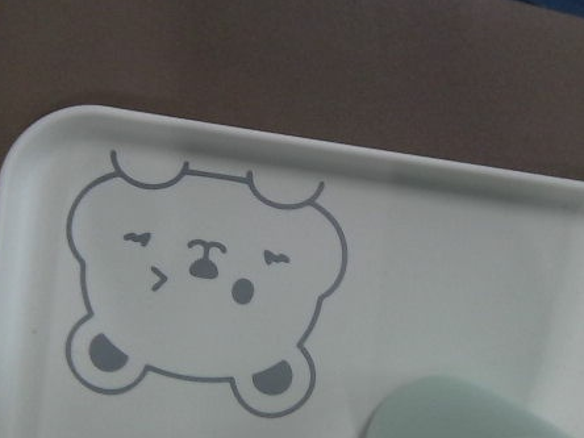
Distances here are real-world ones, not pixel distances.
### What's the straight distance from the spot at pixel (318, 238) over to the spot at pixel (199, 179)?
0.049 meters

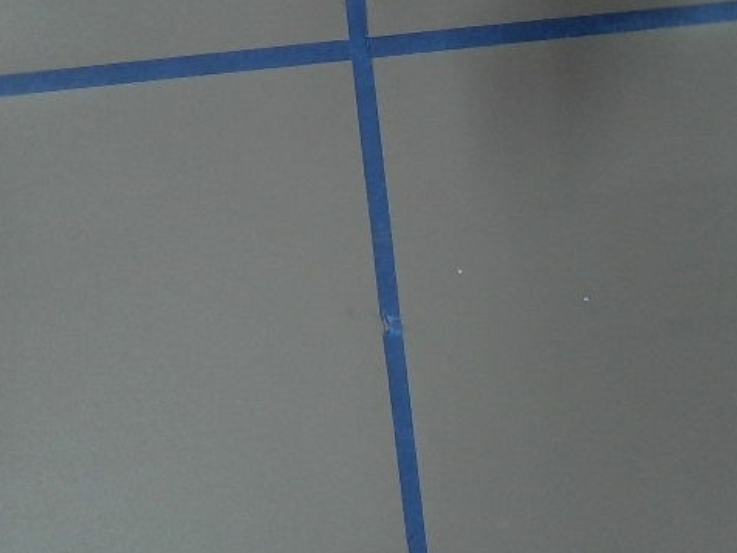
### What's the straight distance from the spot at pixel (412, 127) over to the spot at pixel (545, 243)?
0.090 meters

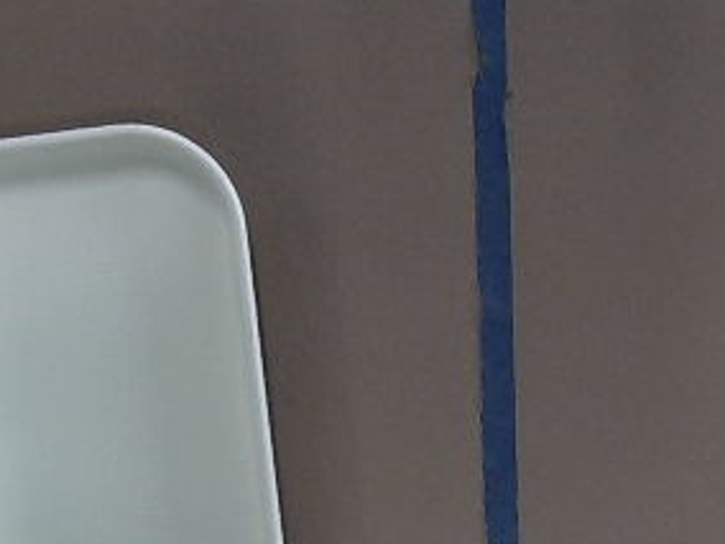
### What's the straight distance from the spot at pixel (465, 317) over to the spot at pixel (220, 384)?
0.074 meters

